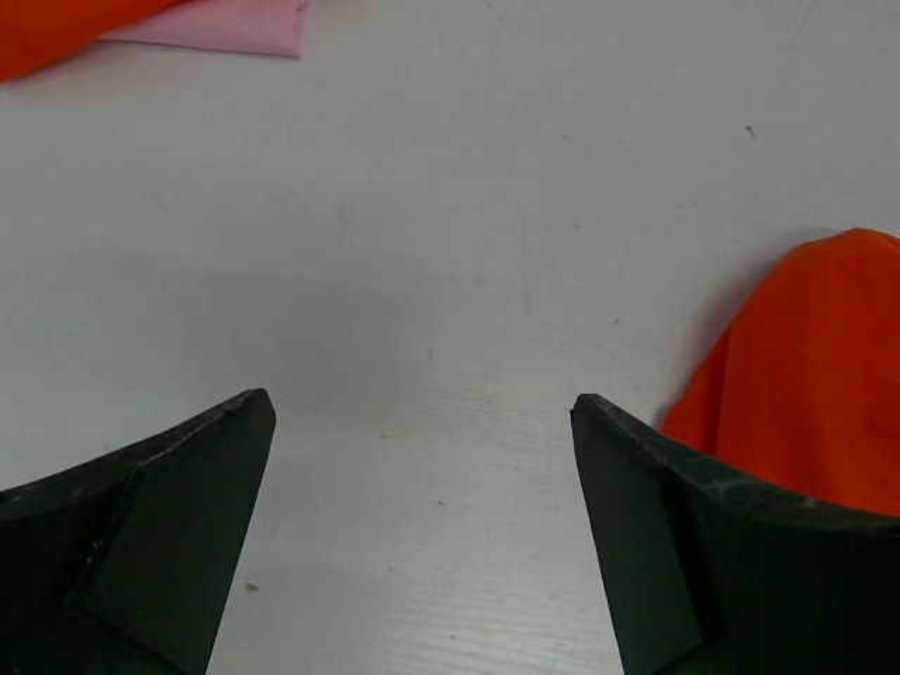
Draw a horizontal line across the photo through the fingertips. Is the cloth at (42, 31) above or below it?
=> above
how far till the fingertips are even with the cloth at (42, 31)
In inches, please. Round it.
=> 10 inches
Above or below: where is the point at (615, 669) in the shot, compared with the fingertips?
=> below
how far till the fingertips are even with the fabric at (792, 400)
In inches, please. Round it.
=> 3 inches
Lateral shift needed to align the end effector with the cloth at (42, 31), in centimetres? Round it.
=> left: 22 centimetres
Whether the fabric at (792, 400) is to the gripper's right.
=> yes
